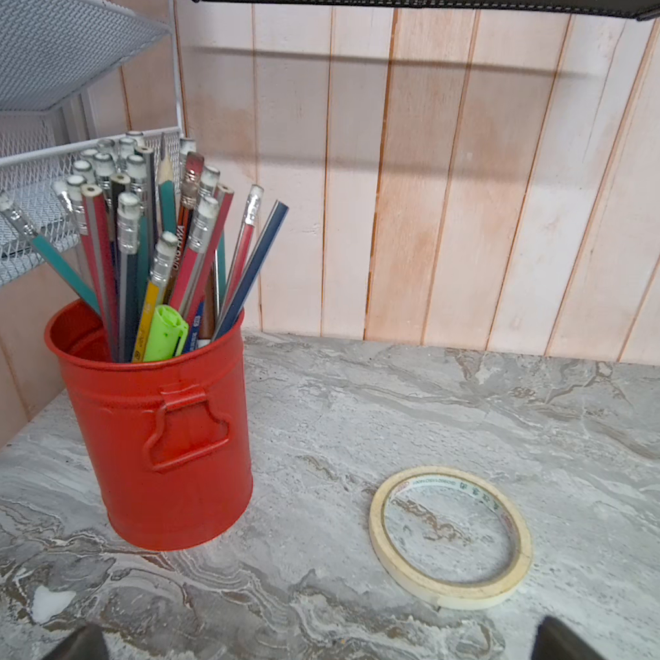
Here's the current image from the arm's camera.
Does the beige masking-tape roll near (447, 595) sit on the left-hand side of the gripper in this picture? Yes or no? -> no
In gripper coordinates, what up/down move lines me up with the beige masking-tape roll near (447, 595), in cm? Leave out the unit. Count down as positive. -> 9.7
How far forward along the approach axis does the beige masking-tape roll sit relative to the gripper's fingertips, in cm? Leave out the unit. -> 9.1
